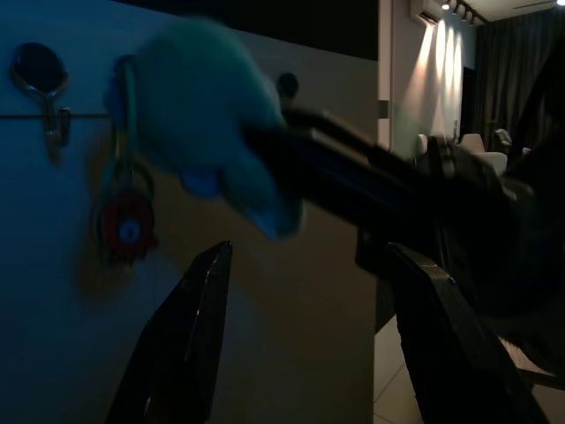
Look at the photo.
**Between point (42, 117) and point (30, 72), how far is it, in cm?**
2.0 cm.

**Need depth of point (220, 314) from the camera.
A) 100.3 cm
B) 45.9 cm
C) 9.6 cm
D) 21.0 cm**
C

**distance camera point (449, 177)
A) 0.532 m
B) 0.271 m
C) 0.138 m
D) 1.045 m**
C

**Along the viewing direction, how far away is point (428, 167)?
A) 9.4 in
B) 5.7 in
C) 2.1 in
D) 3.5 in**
B

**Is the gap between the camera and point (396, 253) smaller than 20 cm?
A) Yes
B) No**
A

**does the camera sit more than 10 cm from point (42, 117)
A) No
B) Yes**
B

